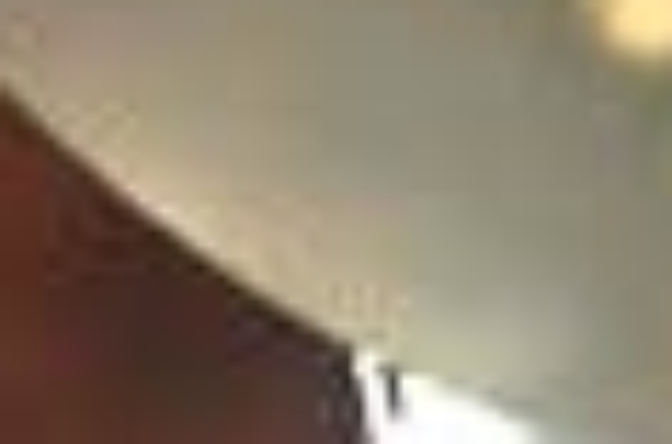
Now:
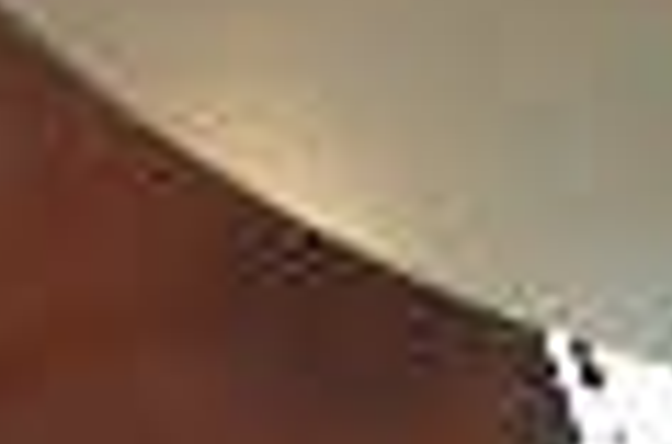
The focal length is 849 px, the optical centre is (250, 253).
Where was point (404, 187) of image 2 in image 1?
[243, 192]
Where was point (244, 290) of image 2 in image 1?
[87, 269]
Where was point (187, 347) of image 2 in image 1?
[21, 317]
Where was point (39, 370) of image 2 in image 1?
out of view
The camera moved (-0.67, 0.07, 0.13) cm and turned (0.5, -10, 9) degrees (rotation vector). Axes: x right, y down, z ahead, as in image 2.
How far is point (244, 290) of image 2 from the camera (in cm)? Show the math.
Same point in image 1: (87, 269)
Lens distortion: small
Corrected for the turn = (87, 269) rotated by (-0.5, 10, -9) degrees = (241, 289)
Parallax in x = 241 - 244 = -3 px, too small to triangulate
Depth by eye ≈ 119.6 cm
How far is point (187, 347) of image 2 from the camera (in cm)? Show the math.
Same point in image 1: (21, 317)
Lens distortion: small
Corrected for the turn = (21, 317) rotated by (-0.5, 10, -9) degrees = (186, 345)
Parallax in y = 345 - 347 = -2 px, too small to triangulate
Depth by eye ≈ 125.2 cm
